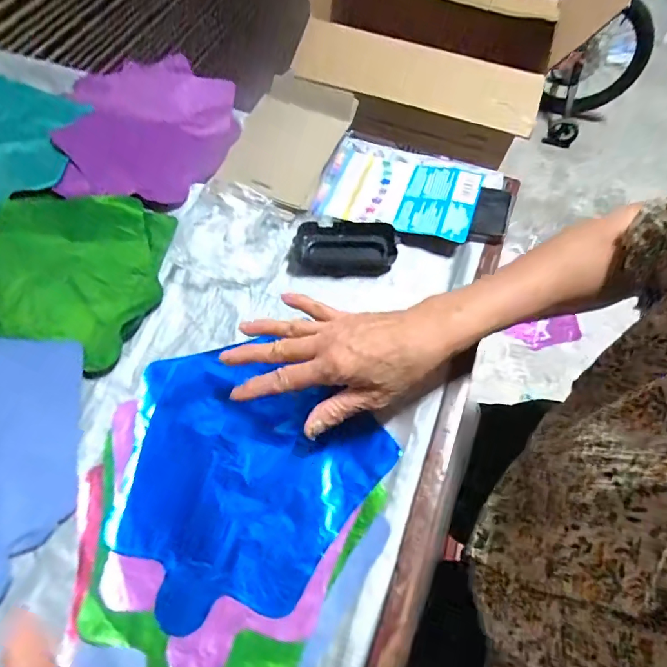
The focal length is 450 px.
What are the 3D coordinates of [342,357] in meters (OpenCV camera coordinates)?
(0.007, 0.019, 0.342)

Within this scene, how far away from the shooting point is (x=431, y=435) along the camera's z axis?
0.390m

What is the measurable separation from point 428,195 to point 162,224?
0.312 meters

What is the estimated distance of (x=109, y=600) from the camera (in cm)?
33.8

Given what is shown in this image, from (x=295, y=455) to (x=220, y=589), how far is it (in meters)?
0.116

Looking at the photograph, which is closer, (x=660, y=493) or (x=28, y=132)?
(x=660, y=493)

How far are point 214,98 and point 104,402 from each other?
42.9 centimetres

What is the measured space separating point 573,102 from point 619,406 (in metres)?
1.943

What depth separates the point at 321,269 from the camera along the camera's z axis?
1.603 feet

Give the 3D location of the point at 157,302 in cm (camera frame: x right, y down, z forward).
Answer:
(-18.5, -3.2, 46.8)

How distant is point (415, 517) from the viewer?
0.360m

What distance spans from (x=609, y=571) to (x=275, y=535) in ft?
0.774

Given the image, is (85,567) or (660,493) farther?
(85,567)

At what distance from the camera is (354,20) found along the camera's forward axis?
116.9cm

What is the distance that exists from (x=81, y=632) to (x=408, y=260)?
1.473 feet

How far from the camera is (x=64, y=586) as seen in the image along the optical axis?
0.345 metres

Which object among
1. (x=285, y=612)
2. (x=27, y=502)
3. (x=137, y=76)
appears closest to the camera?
(x=285, y=612)

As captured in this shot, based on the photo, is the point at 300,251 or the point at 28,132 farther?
the point at 28,132

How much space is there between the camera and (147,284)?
1.558 feet

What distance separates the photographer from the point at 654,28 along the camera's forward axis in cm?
196.0

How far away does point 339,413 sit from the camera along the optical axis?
35.6cm

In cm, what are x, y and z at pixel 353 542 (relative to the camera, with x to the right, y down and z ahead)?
(1.6, 16.8, 35.9)

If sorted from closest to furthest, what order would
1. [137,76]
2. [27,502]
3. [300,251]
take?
[27,502]
[300,251]
[137,76]
